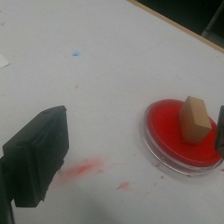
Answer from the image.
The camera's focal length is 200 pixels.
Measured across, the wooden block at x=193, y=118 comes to 24 millimeters.
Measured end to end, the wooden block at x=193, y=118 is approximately 39 millimeters.
